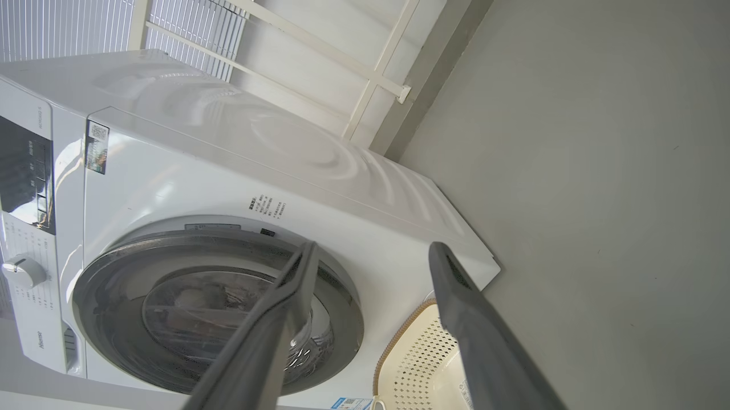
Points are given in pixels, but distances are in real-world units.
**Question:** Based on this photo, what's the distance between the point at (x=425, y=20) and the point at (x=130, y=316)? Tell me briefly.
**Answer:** approx 51.0 inches

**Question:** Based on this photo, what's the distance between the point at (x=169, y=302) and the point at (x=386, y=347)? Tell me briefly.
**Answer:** approx 17.2 inches

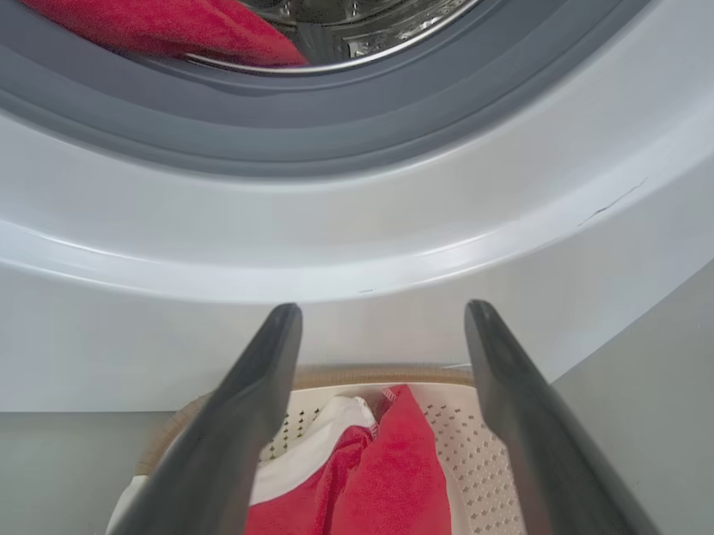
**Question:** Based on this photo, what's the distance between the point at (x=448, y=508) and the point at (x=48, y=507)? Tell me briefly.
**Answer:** approx 13.2 inches

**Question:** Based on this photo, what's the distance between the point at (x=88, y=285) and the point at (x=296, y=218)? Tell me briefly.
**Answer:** approx 4.7 inches

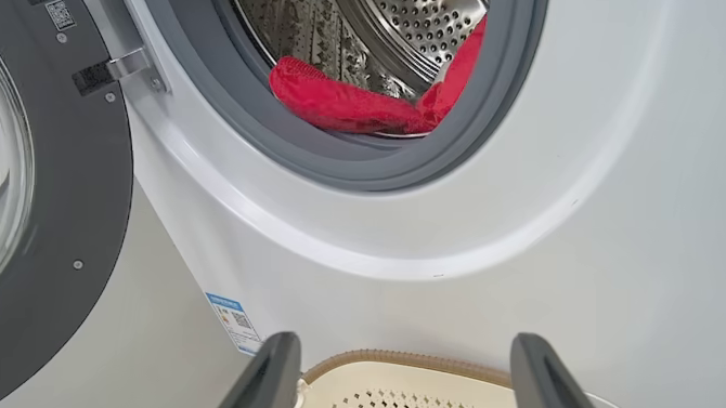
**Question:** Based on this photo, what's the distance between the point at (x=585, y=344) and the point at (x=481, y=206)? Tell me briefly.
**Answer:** approx 5.2 inches

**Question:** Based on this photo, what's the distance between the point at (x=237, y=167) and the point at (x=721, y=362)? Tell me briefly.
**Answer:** approx 17.1 inches

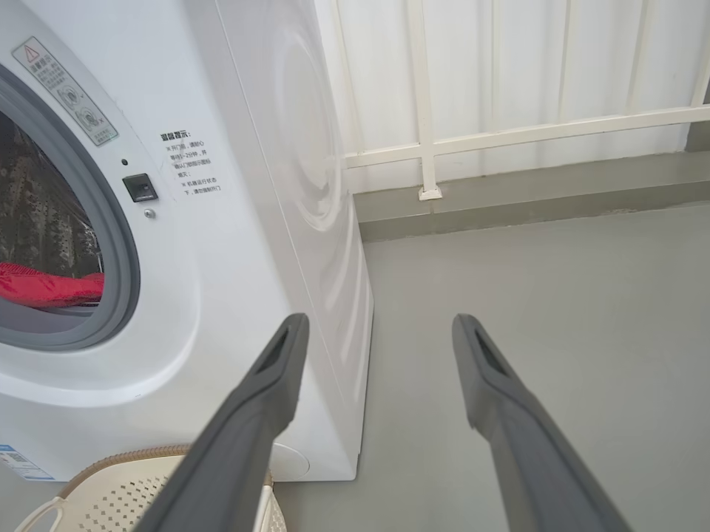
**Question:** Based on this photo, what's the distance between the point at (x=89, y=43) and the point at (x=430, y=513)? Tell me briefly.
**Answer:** approx 23.1 inches

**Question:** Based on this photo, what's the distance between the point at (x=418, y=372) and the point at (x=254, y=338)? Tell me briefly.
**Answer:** approx 15.2 inches

